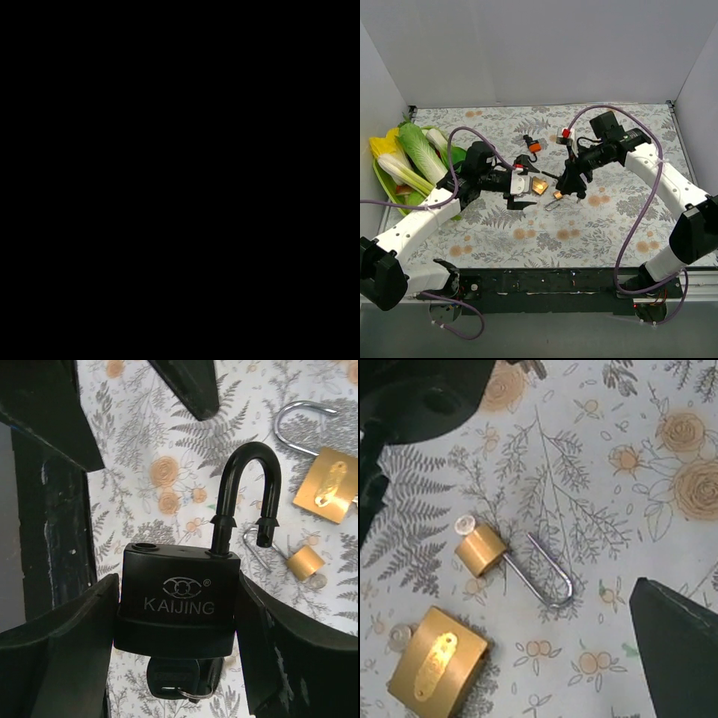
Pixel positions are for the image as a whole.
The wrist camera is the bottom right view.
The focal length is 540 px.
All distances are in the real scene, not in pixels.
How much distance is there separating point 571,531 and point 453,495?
9.5cm

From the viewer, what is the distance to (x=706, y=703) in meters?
0.107

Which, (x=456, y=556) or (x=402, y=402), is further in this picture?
(x=456, y=556)

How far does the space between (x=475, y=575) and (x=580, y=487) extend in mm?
92

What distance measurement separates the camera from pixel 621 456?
359 millimetres

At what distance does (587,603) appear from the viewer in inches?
13.48

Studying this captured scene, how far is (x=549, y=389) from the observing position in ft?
1.274

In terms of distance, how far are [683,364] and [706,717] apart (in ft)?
0.989

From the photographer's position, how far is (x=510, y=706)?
34.2 cm

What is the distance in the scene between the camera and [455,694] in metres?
0.337

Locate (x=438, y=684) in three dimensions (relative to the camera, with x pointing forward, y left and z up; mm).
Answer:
(342, 65, -94)

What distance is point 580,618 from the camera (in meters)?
0.341

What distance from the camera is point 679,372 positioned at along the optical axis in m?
0.360

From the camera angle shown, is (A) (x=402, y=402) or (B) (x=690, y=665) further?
(A) (x=402, y=402)

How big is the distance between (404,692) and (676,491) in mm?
218

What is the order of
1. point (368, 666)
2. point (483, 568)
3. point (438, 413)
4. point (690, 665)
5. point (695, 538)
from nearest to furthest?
point (690, 665) < point (438, 413) < point (695, 538) < point (483, 568) < point (368, 666)

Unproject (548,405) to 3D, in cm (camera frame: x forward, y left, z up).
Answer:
(38.5, -0.6, 9.6)
